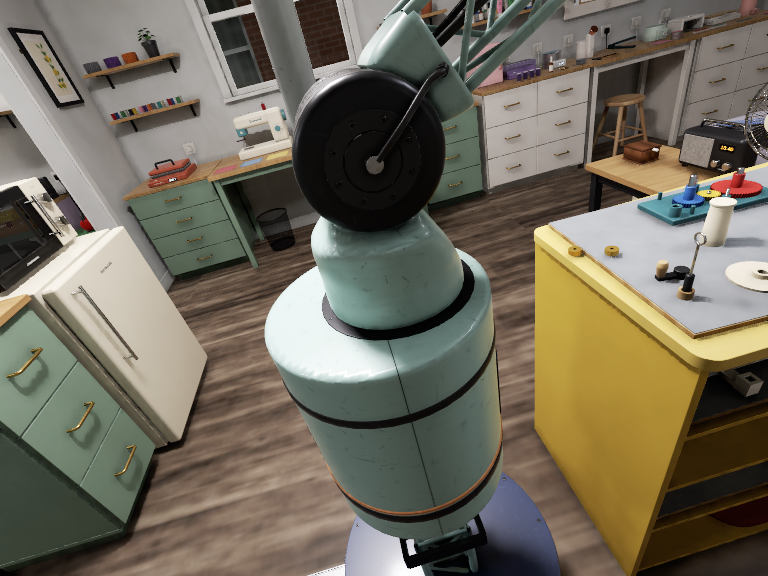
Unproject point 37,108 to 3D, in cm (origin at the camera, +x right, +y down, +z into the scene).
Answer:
(-200.6, -103.9, 218.6)

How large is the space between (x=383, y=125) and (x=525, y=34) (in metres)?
0.147

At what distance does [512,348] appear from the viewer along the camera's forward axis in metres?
1.711

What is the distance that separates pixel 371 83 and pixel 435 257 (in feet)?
0.553

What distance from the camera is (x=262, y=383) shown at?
1.877 metres

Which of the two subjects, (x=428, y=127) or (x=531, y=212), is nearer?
(x=428, y=127)

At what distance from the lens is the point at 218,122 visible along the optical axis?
2.980m

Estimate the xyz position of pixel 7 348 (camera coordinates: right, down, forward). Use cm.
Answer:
(-107.6, 17.3, 107.9)

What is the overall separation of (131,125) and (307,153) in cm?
337.0

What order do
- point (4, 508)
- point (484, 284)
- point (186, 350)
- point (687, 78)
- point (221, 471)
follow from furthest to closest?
point (687, 78), point (186, 350), point (221, 471), point (4, 508), point (484, 284)

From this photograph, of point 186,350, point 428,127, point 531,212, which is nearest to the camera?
point 428,127

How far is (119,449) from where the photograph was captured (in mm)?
1381

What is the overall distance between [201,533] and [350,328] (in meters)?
1.337

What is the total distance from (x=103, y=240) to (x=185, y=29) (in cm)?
199.4

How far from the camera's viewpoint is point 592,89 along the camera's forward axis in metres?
2.861

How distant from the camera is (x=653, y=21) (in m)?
3.168

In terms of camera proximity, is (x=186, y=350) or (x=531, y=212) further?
(x=531, y=212)

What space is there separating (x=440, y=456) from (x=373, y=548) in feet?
2.137

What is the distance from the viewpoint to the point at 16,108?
85.38 inches

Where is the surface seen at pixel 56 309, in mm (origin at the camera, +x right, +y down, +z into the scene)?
(-1069, 70, 1232)

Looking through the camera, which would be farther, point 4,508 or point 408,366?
point 4,508

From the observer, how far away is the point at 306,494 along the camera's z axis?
134.9 centimetres

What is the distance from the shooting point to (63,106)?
237.9 cm
